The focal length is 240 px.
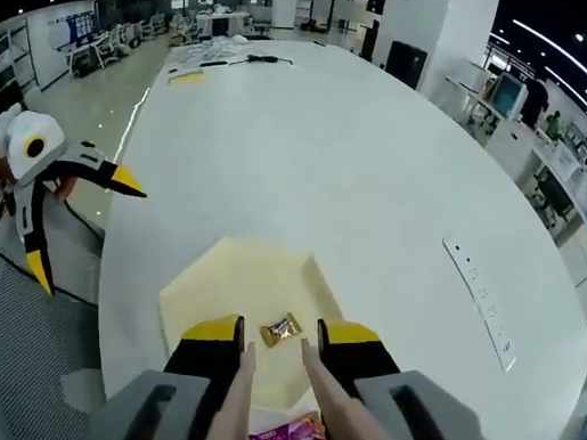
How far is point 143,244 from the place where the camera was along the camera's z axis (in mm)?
312

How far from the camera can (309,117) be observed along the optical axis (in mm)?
591

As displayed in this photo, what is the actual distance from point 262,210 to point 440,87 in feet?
9.485

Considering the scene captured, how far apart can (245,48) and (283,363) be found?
1.421 m

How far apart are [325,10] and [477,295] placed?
6861 millimetres

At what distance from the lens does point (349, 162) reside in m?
0.490

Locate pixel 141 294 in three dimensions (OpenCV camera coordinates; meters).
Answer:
(-0.202, 0.102, 0.266)

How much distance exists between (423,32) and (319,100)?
2413 mm

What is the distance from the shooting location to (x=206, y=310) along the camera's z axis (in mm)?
267

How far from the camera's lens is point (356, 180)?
1.499 feet

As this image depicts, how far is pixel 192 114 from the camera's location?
551mm

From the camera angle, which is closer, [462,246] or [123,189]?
[123,189]

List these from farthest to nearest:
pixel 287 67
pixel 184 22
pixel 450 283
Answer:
pixel 184 22 > pixel 287 67 > pixel 450 283

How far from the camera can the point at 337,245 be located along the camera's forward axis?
358 mm

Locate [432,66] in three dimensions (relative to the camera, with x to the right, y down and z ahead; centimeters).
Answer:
(152.6, -163.2, 188.4)

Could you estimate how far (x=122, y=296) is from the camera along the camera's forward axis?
257 millimetres

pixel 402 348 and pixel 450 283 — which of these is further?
pixel 450 283

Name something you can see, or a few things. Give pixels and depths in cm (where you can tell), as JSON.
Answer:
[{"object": "grey mesh chair", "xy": [25, 348]}, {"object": "flush socket strip", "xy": [481, 291], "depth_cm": 32.8}, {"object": "cream hexagonal tray", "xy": [208, 285], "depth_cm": 28.3}]
